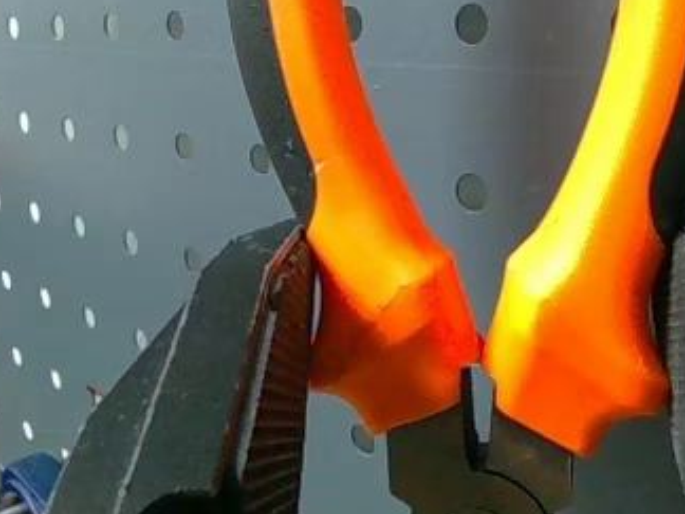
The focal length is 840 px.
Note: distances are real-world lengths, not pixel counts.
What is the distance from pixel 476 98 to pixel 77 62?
0.364 feet

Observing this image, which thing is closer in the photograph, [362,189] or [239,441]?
[239,441]

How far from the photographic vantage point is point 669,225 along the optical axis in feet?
0.27

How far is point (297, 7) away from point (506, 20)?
37 millimetres

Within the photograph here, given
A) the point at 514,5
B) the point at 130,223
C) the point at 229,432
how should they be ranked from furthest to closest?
the point at 130,223
the point at 514,5
the point at 229,432

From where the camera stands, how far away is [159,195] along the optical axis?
0.586 ft

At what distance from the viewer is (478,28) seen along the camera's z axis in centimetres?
11.3

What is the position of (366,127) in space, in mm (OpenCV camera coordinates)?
(3, -14, 88)

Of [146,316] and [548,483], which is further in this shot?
[146,316]

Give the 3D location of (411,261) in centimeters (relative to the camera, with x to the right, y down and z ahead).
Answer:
(0.7, 0.0, 8.7)

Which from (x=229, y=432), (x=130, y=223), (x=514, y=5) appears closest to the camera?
(x=229, y=432)

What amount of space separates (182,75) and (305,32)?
0.09m

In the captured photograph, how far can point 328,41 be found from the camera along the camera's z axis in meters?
0.09

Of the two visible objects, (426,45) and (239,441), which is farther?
(426,45)

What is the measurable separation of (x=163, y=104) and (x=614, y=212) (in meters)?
0.11

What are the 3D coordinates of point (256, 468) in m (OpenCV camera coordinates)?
(-0.007, 0.017, 0.068)

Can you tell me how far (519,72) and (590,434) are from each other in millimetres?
48

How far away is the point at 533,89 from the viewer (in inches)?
4.19

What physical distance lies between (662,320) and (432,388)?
0.087ft

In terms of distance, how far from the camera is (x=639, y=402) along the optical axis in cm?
8.7

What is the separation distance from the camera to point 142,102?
176mm

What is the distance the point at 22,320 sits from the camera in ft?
0.79

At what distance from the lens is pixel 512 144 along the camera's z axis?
11.1 centimetres
